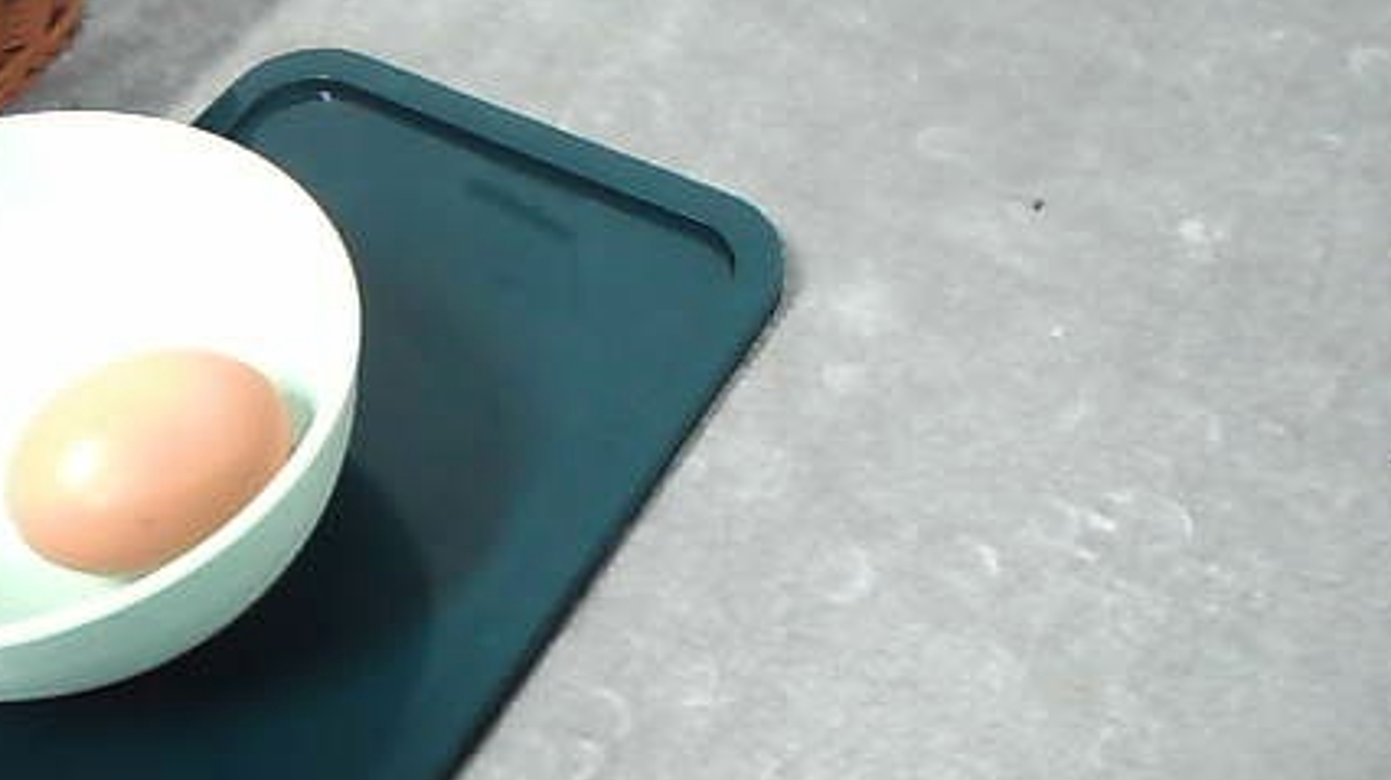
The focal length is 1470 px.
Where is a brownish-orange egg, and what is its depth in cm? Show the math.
Location: (155, 448)
Edges: (16, 523), (276, 393)
Size in the image = √((276 - 16)² + (523 - 393)²) = 291 px
Real size ≈ 5.7 cm
Distance = focal length × real size / size in the image = 1470 × 5.7 / 291 = 28.8 cm
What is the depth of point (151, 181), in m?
0.314
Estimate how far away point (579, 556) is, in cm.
31.5
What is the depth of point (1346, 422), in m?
0.338
